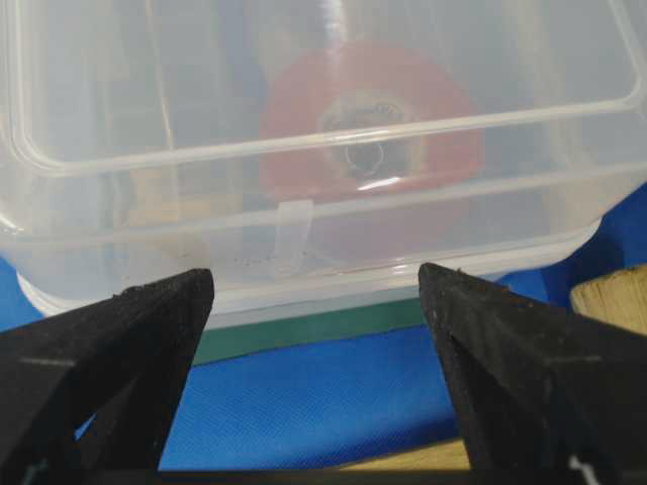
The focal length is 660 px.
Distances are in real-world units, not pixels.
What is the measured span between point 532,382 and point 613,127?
0.132 metres

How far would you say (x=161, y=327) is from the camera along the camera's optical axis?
0.121 metres

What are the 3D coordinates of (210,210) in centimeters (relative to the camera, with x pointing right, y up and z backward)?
(-3.0, 1.2, -18.4)

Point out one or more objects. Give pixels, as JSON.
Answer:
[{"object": "red roll", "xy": [366, 152]}]

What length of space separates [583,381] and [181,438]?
233mm

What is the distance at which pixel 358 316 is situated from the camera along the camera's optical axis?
0.308 m

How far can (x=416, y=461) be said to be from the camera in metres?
0.285

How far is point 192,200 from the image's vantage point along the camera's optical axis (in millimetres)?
181

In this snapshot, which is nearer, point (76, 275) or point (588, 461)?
point (588, 461)

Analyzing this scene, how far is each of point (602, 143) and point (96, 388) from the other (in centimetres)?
16.2

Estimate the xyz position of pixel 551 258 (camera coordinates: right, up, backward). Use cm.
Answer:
(8.8, -0.2, -25.0)

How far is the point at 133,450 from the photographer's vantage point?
11.7cm

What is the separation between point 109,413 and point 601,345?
0.280ft

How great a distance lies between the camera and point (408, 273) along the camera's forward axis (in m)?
0.247

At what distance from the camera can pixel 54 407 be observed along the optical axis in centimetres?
8.3

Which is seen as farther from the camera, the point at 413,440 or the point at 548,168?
the point at 413,440

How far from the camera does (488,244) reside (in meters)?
0.243

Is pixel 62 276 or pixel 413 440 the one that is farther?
pixel 413 440
